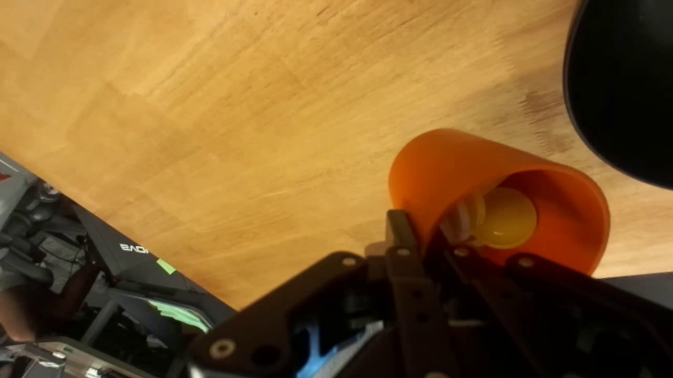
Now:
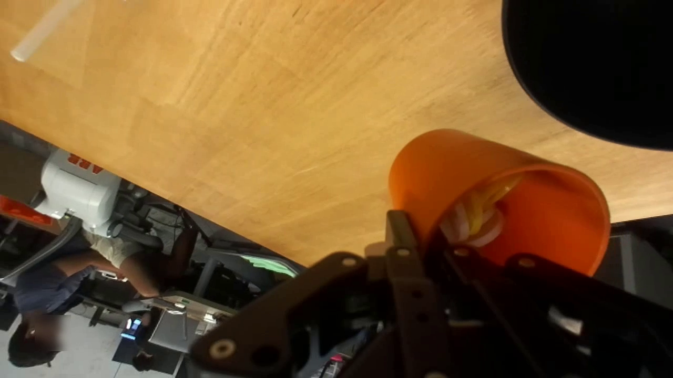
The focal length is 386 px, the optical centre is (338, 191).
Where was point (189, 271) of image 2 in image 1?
[79, 315]
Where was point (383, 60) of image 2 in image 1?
[397, 78]
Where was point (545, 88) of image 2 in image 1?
[582, 112]
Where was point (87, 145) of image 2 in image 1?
[10, 133]
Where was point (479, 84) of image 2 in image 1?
[485, 119]
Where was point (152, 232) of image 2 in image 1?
[43, 264]
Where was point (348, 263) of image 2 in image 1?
on the gripper
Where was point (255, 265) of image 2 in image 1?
[163, 314]
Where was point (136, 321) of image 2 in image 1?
out of view
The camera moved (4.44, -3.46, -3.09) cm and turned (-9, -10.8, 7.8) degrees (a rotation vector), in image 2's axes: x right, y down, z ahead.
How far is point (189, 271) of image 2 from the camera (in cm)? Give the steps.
Match in image 1: (79, 315)
Lens distortion: small
Without the rotation = (79, 315) rotated by (9, 10.8, -7.8) degrees = (193, 267)
Shift in x = 193 − 189 = 4 px, too small to triangulate
Depth ≈ 284.0 cm
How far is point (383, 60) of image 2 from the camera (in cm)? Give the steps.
Match in image 1: (397, 78)
Lens distortion: small
Without the rotation = (397, 78) rotated by (9, 10.8, -7.8) degrees = (459, -12)
Shift in x = 459 − 383 = 76 px
Pixels from centre = 459 − 338 = 121 px
Depth = (focal length × move right − pixels from centre × move ahead) / shift = (386 × 4.44 − 121 × (-3.09)) / 76 = (1713.84 − (-373.89)) / 76 = 2087.73 / 76 = 27.5 cm
